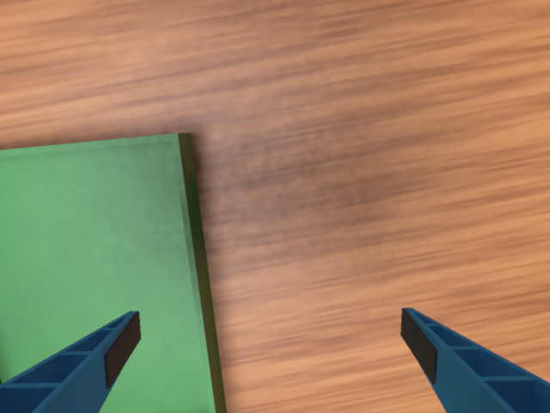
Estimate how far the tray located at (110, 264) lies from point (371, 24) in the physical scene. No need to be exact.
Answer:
0.19 m
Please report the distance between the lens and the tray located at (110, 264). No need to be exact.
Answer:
0.22 m
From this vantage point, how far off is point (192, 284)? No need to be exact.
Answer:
0.19 m
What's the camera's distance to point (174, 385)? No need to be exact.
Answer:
0.24 m
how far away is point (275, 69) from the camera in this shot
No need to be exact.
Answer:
0.21 m
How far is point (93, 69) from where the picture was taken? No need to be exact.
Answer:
0.21 m
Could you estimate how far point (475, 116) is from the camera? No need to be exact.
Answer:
0.22 m
